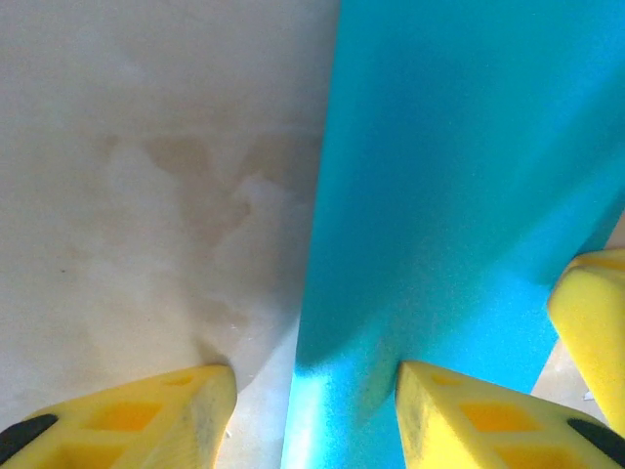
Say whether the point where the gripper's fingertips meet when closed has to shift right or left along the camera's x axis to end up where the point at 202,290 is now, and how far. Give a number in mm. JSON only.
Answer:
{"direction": "left", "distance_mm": 22}

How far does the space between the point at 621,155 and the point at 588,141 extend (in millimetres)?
13

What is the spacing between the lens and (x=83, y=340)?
76 mm

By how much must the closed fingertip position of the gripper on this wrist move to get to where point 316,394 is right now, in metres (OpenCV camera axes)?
(0.002, 0.006, 0.004)

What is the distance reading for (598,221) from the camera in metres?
0.10

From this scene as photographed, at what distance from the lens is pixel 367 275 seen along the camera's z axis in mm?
85

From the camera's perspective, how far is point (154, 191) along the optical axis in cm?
6.7

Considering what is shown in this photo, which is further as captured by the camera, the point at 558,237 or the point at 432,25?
the point at 558,237

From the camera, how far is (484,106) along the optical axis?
0.07 m

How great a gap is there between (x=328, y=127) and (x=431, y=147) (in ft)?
0.07

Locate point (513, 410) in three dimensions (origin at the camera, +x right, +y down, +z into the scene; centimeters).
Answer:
(3.8, 3.1, 6.9)

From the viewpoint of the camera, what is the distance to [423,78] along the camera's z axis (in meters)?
0.07

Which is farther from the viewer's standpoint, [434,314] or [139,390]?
[434,314]

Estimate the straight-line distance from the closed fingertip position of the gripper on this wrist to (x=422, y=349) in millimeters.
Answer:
31

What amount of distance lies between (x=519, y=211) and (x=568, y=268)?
2.9 centimetres

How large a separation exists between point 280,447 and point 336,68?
0.10 m

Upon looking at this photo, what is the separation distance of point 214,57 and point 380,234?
0.151ft

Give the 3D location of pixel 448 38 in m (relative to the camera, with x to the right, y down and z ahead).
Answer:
(0.025, -0.035, 0.067)

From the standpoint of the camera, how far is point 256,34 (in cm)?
6.0

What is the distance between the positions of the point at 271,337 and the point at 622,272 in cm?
8.6

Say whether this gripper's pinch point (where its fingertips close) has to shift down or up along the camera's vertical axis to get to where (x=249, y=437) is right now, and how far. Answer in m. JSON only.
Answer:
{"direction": "down", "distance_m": 0.019}

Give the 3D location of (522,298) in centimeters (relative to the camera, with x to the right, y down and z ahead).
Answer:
(6.1, 1.7, 10.7)

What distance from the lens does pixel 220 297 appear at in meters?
0.08

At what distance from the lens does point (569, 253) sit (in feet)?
0.34

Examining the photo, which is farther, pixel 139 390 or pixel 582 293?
pixel 582 293
